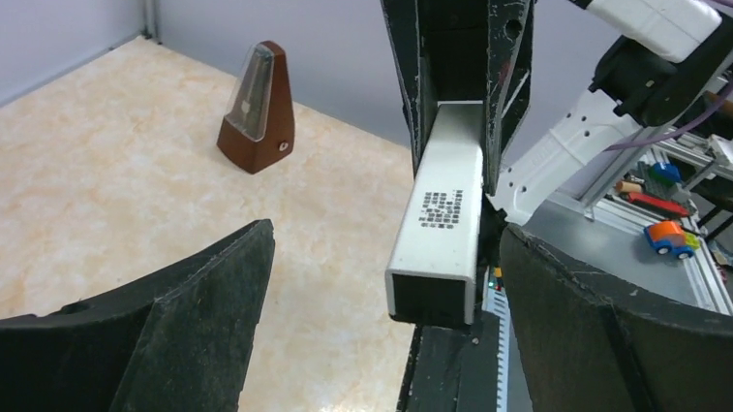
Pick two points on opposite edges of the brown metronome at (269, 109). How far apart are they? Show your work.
Physical span ≈ 10.3 cm
Opposite edges: (231, 96), (294, 119)
Span in pixels = √((294 - 231)² + (119 - 96)²) = 67 px
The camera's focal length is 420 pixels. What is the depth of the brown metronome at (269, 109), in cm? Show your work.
Distance = focal length · physical span / span in pixels = 420 · 10.3 / 67 = 64.6 cm
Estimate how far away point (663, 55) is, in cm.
42.4
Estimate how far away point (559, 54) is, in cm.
73.8
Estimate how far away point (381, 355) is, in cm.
54.0
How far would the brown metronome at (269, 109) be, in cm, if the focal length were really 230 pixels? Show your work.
Distance = focal length · physical span / span in pixels = 230 · 10.3 / 67 = 35.4 cm
